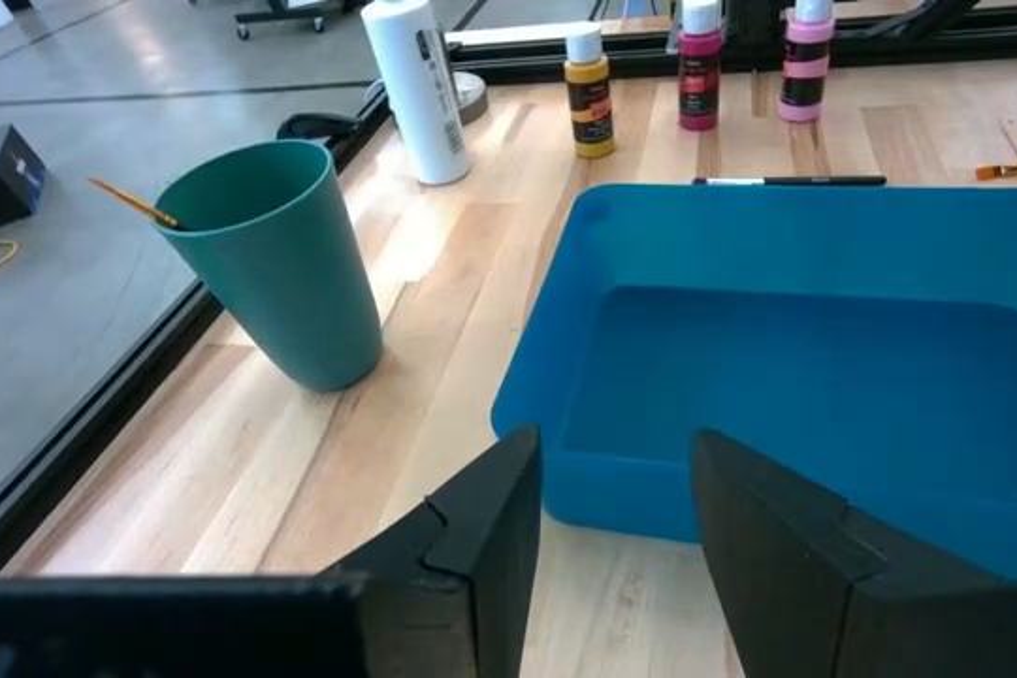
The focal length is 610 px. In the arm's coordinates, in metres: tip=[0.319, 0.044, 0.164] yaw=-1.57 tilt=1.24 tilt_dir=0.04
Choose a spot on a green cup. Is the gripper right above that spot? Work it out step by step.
Green cup: at (260, 238)
Going straight down, the gripper lands: below the picture
Offset right in the picture ≈ -0.152 m
Offset up in the picture ≈ 0.172 m
Picture right, in the arm's axes = (cos(yaw), sin(yaw)) = (cos(-1.57), sin(-1.57)) = (0.001, -1.000)
Picture up, in the arm's axes = (-sin(yaw), cos(yaw)) = (1.000, 0.001)
Move = offset right × picture right + offset up × picture up = -0.152 × (0.001, -1.000) + 0.172 × (1.000, 0.001) = (0.172, 0.152) m
Target = tip + move = (0.319, 0.044) + (0.172, 0.152) = (0.491, 0.196) m
Length of the move = √(0.172² + 0.152²) = 0.230 m
Lined up (within 0.02 m)? 0.230 ≥ 0.02, so no
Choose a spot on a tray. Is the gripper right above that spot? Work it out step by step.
Tray: at (901, 332)
Going straight down, the gripper lands: below the picture
Offset right in the picture ≈ 0.159 m
Offset up in the picture ≈ 0.186 m
Picture right, in the arm's axes = (cos(yaw), sin(yaw)) = (cos(-1.57), sin(-1.57)) = (0.001, -1.000)
Picture up, in the arm's axes = (-sin(yaw), cos(yaw)) = (1.000, 0.001)
Move = offset right × picture right + offset up × picture up = 0.159 × (0.001, -1.000) + 0.186 × (1.000, 0.001) = (0.186, -0.159) m
Target = tip + move = (0.319, 0.044) + (0.186, -0.159) = (0.505, -0.115) m
Length of the move = √(0.186² + (-0.159)²) = 0.245 m
Lined up (within 0.02 m)? 0.245 ≥ 0.02, so no
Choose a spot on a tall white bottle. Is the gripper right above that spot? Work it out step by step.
Tall white bottle: at (419, 112)
Going straight down, the gripper lands: below the picture
Offset right in the picture ≈ -0.126 m
Offset up in the picture ≈ 0.400 m
Picture right, in the arm's axes = (cos(yaw), sin(yaw)) = (cos(-1.57), sin(-1.57)) = (0.001, -1.000)
Picture up, in the arm's axes = (-sin(yaw), cos(yaw)) = (1.000, 0.001)
Move = offset right × picture right + offset up × picture up = -0.126 × (0.001, -1.000) + 0.400 × (1.000, 0.001) = (0.400, 0.126) m
Target = tip + move = (0.319, 0.044) + (0.400, 0.126) = (0.719, 0.170) m
Length of the move = √(0.400² + 0.126²) = 0.419 m
Lined up (within 0.02 m)? 0.419 ≥ 0.02, so no
